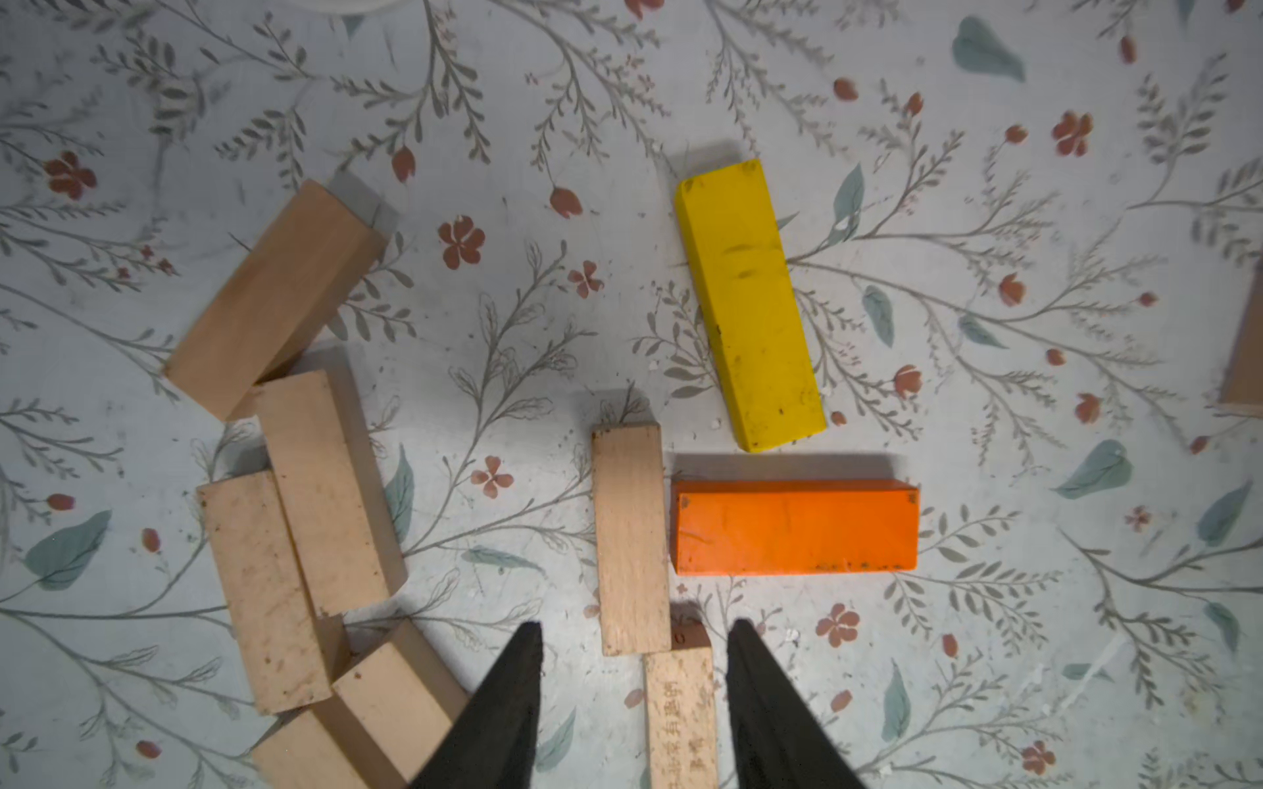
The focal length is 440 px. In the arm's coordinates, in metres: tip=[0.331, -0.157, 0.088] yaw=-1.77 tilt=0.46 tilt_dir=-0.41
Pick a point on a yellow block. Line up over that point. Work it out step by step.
Yellow block: pixel (725, 215)
Going straight down, the gripper lands at: (615, 547)
Offset right in the picture ≈ 0.037 m
Offset up in the picture ≈ 0.103 m
Picture right, in the arm's axes = (cos(yaw), sin(yaw)) = (cos(-1.77), sin(-1.77)) = (-0.198, -0.980)
Picture up, in the arm's axes = (-sin(yaw), cos(yaw)) = (0.980, -0.198)
Move = offset right × picture right + offset up × picture up = 0.037 × (-0.198, -0.980) + 0.103 × (0.980, -0.198) = (0.094, -0.057) m
Target = tip + move = (0.331, -0.157) + (0.094, -0.057) = (0.425, -0.214) m
Length of the move = √(0.094² + (-0.057)²) = 0.110 m
Already lined up (within 0.02 m)? 0.110 ≥ 0.02, so no
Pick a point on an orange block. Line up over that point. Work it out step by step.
Orange block: pixel (747, 527)
Going straight down, the gripper lands at: (615, 547)
Offset right in the picture ≈ 0.046 m
Offset up in the picture ≈ 0.005 m
Picture right, in the arm's axes = (cos(yaw), sin(yaw)) = (cos(-1.77), sin(-1.77)) = (-0.198, -0.980)
Picture up, in the arm's axes = (-sin(yaw), cos(yaw)) = (0.980, -0.198)
Move = offset right × picture right + offset up × picture up = 0.046 × (-0.198, -0.980) + 0.005 × (0.980, -0.198) = (-0.004, -0.046) m
Target = tip + move = (0.331, -0.157) + (-0.004, -0.046) = (0.327, -0.203) m
Length of the move = √((-0.004)² + (-0.046)²) = 0.046 m
Already lined up (within 0.02 m)? 0.046 ≥ 0.02, so no
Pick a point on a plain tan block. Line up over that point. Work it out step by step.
Plain tan block: pixel (401, 692)
Going straight down, the gripper lands at: (615, 547)
Offset right in the picture ≈ -0.072 m
Offset up in the picture ≈ -0.044 m
Picture right, in the arm's axes = (cos(yaw), sin(yaw)) = (cos(-1.77), sin(-1.77)) = (-0.198, -0.980)
Picture up, in the arm's axes = (-sin(yaw), cos(yaw)) = (0.980, -0.198)
Move = offset right × picture right + offset up × picture up = -0.072 × (-0.198, -0.980) + (-0.044) × (0.980, -0.198) = (-0.029, 0.079) m
Target = tip + move = (0.331, -0.157) + (-0.029, 0.079) = (0.302, -0.078) m
Length of the move = √((-0.029)² + 0.079²) = 0.084 m
Already lined up (within 0.02 m)? 0.084 ≥ 0.02, so no
